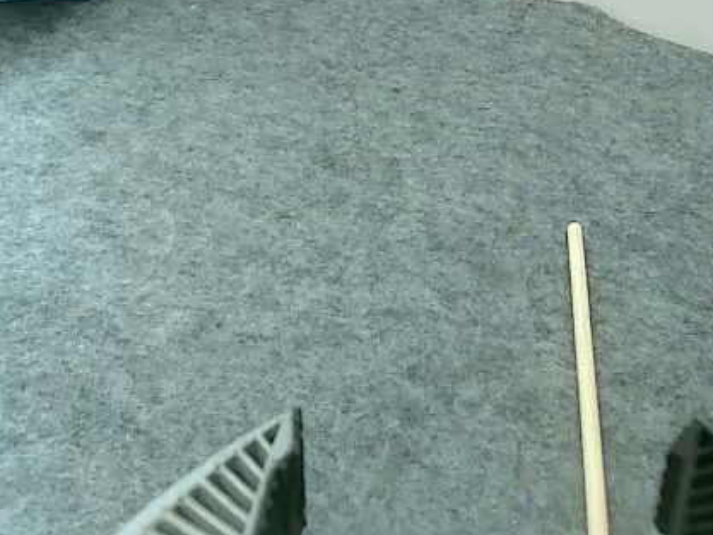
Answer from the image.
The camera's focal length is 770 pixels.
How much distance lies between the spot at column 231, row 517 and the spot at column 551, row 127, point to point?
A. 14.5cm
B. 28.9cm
B
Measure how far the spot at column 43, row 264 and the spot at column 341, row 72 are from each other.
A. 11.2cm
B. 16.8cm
B
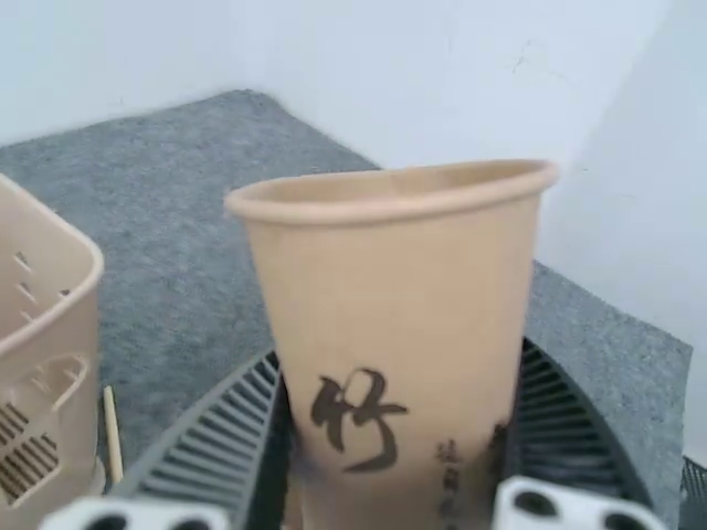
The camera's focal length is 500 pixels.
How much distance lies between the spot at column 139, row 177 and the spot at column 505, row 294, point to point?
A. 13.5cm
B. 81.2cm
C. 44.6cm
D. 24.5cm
C
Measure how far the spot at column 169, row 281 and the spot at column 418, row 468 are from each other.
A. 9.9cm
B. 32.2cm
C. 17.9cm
B
